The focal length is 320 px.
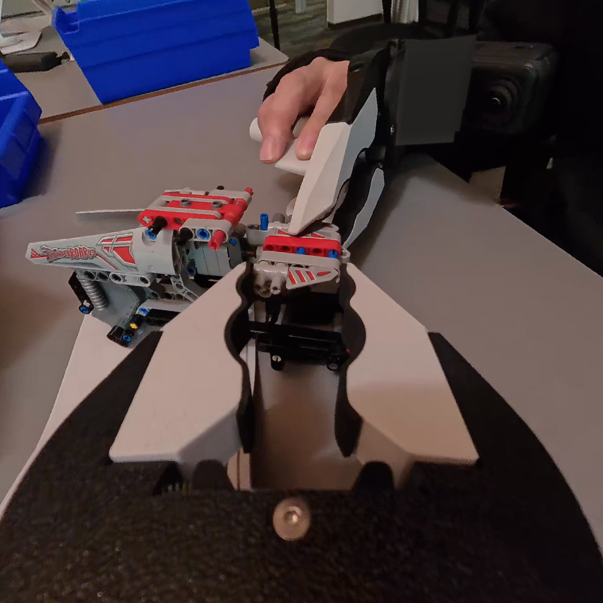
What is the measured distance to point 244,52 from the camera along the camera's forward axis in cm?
54.4

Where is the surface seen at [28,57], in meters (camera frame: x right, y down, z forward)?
(-0.601, -0.539, 0.683)

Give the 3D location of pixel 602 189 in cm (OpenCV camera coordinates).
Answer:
(22.1, -8.3, 23.9)

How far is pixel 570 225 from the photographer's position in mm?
258

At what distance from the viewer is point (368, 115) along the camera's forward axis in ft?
0.605

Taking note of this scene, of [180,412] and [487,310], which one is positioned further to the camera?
[487,310]

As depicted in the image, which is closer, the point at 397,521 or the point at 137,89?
the point at 397,521

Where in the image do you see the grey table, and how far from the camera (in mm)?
(490,311), 213 mm

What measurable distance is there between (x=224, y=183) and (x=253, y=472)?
0.281m

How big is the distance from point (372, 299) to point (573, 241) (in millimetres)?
243

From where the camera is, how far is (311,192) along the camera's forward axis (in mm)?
162

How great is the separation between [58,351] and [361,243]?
23.9 cm

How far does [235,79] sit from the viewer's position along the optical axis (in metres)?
0.529

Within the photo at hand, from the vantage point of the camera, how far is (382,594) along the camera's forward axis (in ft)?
0.141

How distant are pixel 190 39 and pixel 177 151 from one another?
0.830 ft

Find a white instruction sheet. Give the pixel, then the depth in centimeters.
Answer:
(88, 348), 21.9 centimeters

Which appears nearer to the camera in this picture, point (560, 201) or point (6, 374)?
point (6, 374)

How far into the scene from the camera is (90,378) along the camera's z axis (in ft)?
0.669

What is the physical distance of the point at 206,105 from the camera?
46.9 centimetres
